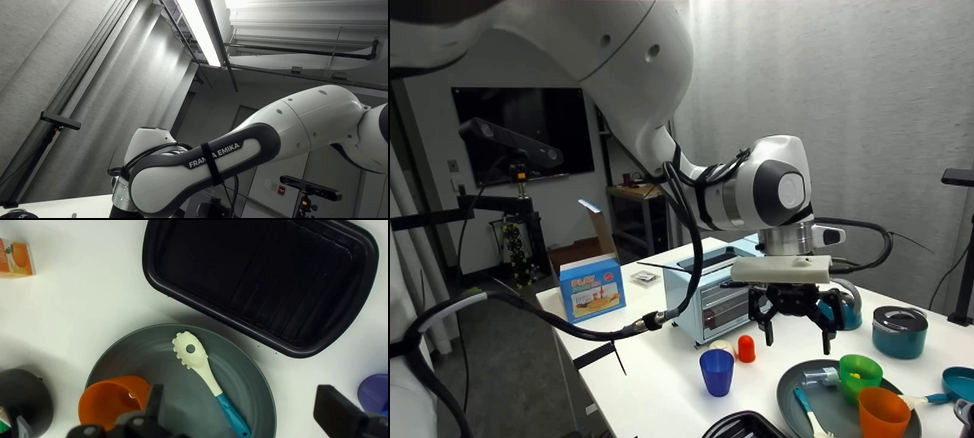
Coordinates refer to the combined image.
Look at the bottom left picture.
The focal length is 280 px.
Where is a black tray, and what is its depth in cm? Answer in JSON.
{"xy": [259, 277], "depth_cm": 34.1}
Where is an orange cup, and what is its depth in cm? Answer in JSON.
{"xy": [106, 403], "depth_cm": 36.2}
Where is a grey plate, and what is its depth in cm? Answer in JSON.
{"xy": [171, 355], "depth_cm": 37.2}
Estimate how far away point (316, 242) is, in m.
0.32
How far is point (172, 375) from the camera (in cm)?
37.8
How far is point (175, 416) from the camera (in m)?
0.39
